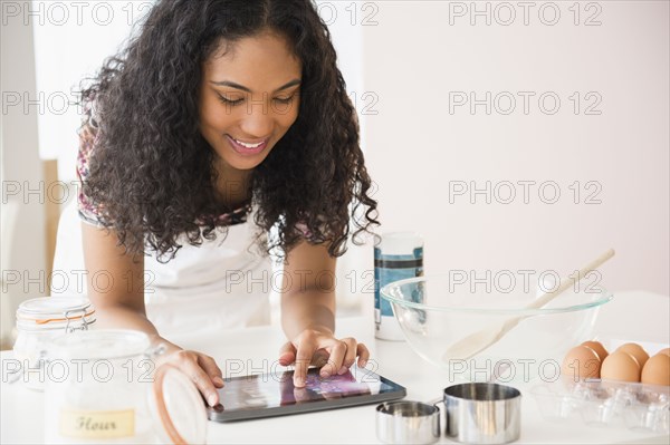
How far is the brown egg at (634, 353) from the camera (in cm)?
207.4
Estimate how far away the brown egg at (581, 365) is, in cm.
206.4
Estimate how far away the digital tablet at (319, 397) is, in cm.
203.9
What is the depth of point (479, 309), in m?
2.100
